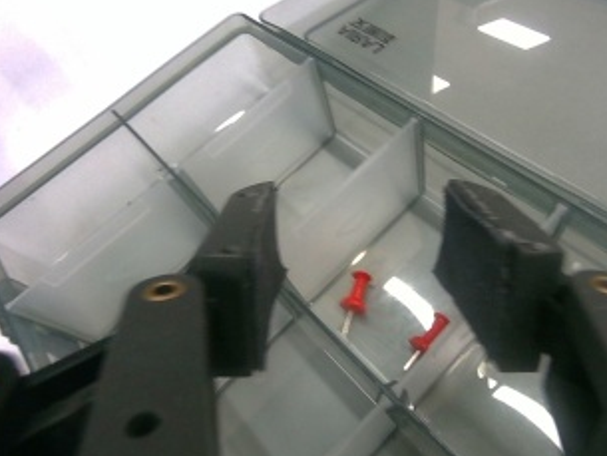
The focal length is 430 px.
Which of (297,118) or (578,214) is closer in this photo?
(578,214)

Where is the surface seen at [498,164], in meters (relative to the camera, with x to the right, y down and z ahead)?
(0.053, -0.017, 0.115)

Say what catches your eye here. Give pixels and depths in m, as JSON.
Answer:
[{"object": "box", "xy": [58, 222], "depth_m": 0.179}]

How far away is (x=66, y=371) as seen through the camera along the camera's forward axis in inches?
2.71

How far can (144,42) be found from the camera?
0.259 m

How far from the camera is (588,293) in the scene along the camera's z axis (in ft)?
0.219

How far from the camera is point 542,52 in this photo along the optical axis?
0.589 feet

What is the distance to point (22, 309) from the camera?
5.30 inches

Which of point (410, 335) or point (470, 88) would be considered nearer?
point (410, 335)

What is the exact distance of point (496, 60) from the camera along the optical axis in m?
0.184

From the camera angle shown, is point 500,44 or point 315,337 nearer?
point 315,337

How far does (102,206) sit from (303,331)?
10.4 cm

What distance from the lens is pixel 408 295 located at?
145 millimetres

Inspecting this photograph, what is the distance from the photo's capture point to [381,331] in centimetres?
14.2

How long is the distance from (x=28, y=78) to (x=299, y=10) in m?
0.171

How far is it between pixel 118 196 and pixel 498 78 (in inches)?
6.70

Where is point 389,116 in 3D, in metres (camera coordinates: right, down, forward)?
(0.029, -0.037, 0.143)

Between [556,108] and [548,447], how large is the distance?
0.404ft
